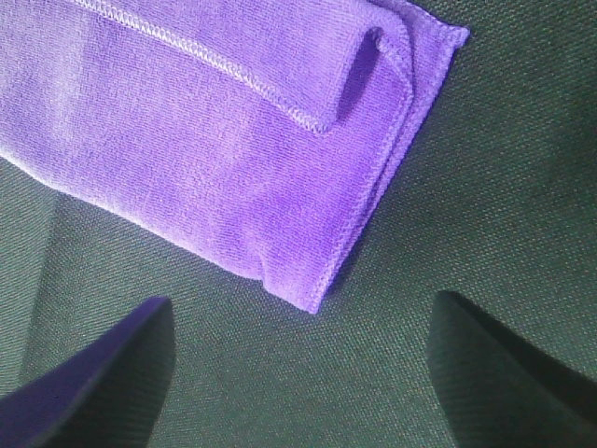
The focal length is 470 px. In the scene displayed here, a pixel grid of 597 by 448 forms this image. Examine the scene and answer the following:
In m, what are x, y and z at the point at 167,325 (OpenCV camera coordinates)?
(-0.032, 0.029, 0.115)

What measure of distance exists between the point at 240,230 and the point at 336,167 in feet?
0.172

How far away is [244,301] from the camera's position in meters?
0.233

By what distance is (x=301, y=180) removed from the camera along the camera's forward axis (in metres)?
0.201

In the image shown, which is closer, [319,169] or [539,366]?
[539,366]

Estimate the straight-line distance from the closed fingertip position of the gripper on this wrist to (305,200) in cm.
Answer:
9.0

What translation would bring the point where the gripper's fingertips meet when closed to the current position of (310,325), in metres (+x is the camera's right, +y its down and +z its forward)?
(0.005, 0.025, 0.105)

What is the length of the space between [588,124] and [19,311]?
0.305 meters

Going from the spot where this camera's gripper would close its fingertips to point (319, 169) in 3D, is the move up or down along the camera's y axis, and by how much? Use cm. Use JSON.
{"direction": "up", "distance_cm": 4.8}

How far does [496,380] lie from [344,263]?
12.8cm

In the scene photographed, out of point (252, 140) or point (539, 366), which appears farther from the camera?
point (252, 140)

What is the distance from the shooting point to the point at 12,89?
0.720 feet

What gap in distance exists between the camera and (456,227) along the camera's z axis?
194 mm

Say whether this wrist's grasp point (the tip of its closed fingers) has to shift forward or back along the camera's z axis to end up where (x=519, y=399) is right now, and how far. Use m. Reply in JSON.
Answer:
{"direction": "back", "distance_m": 0.042}

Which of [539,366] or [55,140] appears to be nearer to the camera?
[539,366]

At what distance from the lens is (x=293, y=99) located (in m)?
0.188

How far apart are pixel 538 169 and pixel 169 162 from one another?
153 mm

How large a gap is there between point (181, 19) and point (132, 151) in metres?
0.064

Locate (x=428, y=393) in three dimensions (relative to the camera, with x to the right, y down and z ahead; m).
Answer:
(0.060, 0.085, 0.217)

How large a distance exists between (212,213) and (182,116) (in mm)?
45

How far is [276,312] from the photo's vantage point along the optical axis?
229 millimetres

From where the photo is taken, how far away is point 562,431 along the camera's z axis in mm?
66

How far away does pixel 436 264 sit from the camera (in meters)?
0.200

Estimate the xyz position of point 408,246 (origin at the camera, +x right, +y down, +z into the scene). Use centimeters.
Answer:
(4.7, 1.7, 20.2)

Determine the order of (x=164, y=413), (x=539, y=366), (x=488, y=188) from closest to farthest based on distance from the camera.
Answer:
1. (x=539, y=366)
2. (x=488, y=188)
3. (x=164, y=413)

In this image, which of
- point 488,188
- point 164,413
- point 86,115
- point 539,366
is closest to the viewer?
point 539,366

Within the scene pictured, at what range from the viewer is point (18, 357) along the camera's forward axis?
0.290 metres
